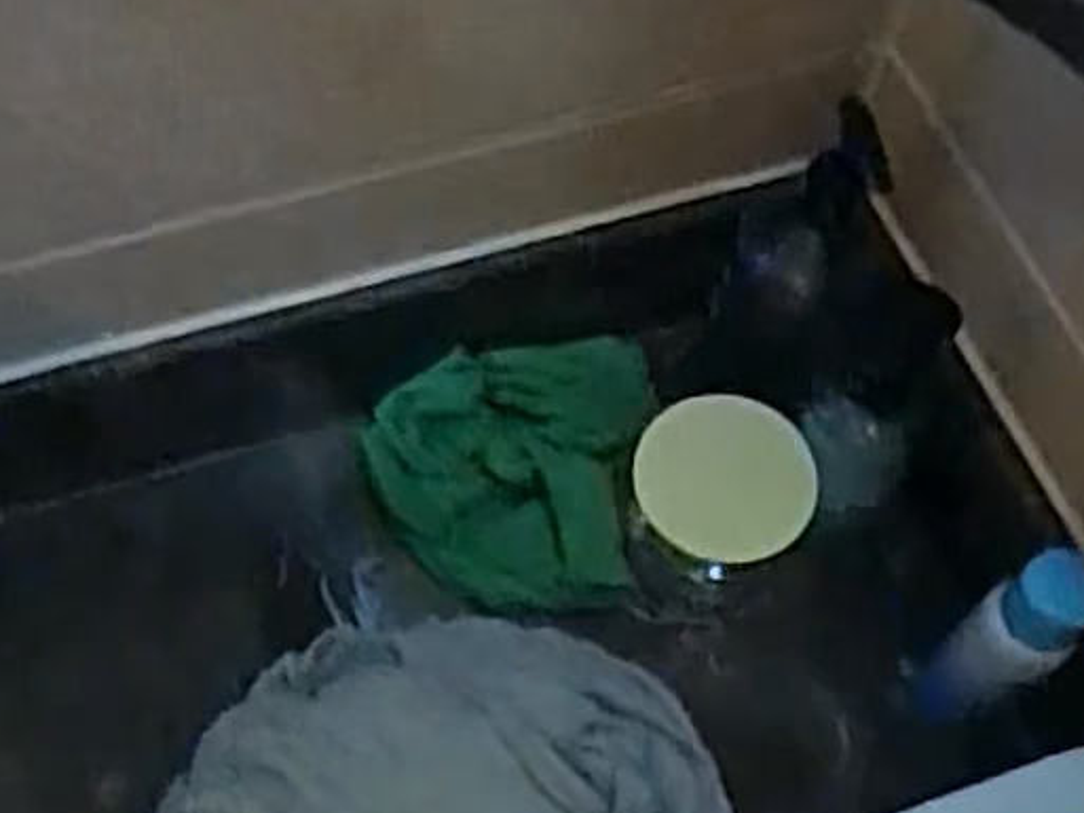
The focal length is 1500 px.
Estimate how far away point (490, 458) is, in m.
0.739
